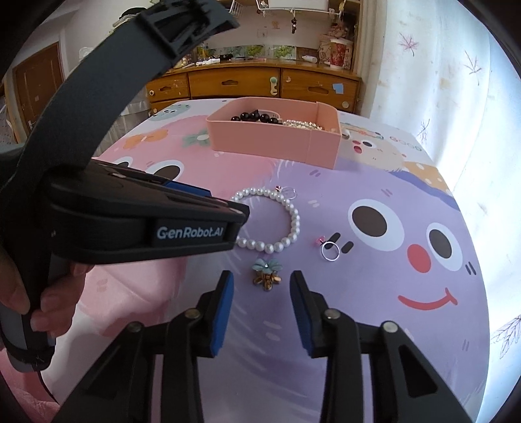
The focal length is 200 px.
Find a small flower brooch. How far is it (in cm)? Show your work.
Location: (267, 274)
Opposite edges: (266, 261), (266, 291)
Size in the image = 291 - 261 = 30 px
Real size ≈ 2.2 cm
Distance from the camera = focal length · real size / size in the image = 200 · 2.2 / 30 = 14.7 cm
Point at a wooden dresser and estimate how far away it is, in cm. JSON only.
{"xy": [254, 83], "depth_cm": 75.2}
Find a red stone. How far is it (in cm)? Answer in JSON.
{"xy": [288, 192], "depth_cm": 20.5}
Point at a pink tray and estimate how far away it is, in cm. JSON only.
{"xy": [276, 143], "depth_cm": 23.0}
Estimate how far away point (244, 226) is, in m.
0.176
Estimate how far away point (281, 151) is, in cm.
23.7
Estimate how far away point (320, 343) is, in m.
0.062
